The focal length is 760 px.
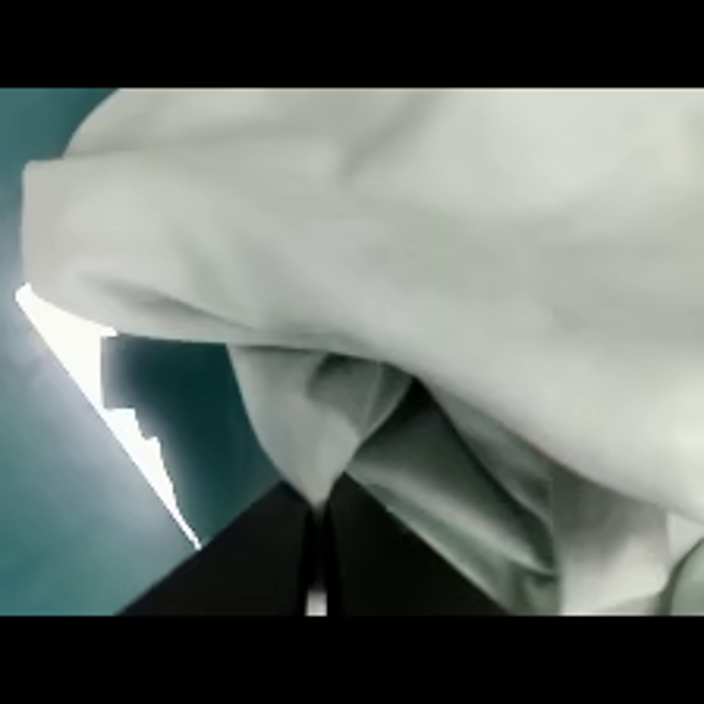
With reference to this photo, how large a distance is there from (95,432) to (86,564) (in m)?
0.045

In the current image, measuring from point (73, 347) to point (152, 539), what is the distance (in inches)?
2.66

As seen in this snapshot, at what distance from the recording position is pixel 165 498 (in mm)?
244

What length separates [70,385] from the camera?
9.11 inches

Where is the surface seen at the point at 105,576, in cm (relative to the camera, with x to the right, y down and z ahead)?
(-7.3, 6.9, 24.6)

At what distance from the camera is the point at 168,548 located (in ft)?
0.811

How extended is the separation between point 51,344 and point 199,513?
71 mm

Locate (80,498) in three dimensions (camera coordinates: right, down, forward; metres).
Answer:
(-0.079, 0.043, 0.240)

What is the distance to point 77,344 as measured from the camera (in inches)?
8.98

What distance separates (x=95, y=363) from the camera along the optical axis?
0.756ft

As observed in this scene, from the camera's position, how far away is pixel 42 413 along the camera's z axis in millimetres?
232

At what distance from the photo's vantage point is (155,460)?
0.240m

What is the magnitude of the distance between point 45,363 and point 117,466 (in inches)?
1.55

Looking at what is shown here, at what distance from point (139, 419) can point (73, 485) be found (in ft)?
0.099

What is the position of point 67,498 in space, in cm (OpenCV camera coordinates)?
(-8.3, 4.3, 24.0)

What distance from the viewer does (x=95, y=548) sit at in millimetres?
244

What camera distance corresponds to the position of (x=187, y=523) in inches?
9.68

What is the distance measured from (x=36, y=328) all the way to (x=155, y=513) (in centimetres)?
7.0
